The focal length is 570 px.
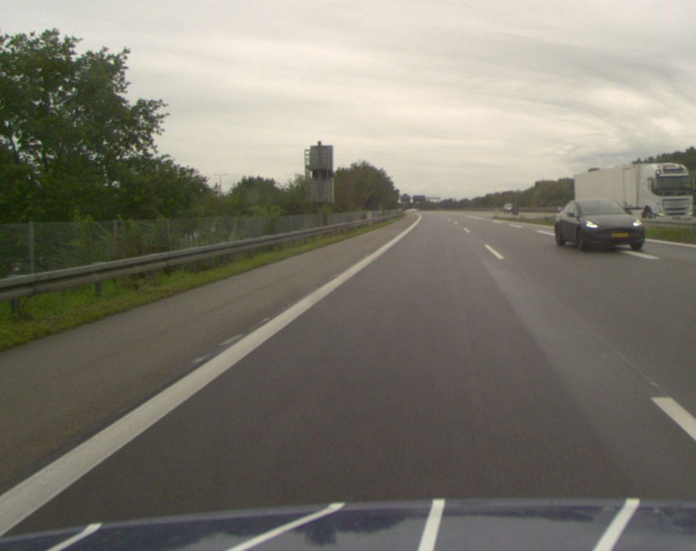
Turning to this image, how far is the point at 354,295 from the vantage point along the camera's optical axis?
11.2m

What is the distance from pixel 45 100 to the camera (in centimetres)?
2523

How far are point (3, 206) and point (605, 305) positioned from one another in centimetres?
2120

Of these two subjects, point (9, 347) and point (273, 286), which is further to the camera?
point (273, 286)

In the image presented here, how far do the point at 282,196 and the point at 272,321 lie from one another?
52.0 metres

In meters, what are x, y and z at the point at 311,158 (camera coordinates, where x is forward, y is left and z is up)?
(35.72, 1.99, 7.27)

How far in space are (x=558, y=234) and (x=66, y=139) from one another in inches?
762

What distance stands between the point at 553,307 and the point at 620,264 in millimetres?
6225

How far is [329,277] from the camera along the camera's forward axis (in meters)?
14.5

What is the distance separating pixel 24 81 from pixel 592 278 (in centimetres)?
2414

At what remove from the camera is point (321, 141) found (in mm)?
35882

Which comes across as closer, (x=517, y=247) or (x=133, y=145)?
(x=517, y=247)

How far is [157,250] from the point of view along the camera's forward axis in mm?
16574

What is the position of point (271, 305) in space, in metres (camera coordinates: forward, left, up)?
(10.75, 1.26, -0.50)

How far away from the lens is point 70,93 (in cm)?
2568

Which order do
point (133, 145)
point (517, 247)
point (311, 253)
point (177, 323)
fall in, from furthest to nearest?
point (133, 145) > point (311, 253) > point (517, 247) > point (177, 323)

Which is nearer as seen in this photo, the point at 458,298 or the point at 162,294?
the point at 458,298

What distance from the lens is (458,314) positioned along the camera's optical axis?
8691 mm

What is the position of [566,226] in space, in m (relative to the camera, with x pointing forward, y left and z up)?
(18.60, -7.52, 1.65)

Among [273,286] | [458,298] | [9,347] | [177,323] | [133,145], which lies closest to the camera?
[9,347]

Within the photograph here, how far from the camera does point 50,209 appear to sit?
26099 mm

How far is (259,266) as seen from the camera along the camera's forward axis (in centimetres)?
1740

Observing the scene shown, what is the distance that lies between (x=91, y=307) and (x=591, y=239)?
14.7 m
